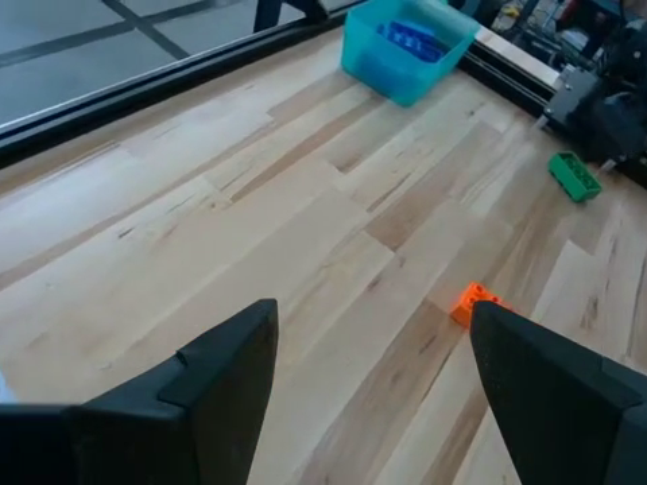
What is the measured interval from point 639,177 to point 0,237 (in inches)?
28.25

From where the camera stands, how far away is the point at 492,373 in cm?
9.2

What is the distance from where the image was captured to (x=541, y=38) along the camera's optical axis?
2.334 metres

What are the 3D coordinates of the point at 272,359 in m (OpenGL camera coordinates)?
(-0.011, -0.026, -0.100)

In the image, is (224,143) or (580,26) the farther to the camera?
(580,26)

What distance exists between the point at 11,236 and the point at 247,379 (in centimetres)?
32.1

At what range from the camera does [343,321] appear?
345 mm

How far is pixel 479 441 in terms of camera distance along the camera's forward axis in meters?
0.311

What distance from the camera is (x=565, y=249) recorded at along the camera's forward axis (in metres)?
0.459

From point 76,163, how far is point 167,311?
16.1 cm

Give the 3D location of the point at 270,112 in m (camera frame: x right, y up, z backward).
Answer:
(-0.057, 0.140, -0.475)

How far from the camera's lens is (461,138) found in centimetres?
53.9

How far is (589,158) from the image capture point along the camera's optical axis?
22.99 inches

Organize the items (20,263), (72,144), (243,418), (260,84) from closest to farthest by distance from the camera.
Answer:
1. (243,418)
2. (20,263)
3. (72,144)
4. (260,84)

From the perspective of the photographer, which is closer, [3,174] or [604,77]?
[3,174]

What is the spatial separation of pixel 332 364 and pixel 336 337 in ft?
0.073

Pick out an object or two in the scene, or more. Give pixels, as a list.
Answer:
- red block (465, 309)

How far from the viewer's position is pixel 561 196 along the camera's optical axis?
0.518m
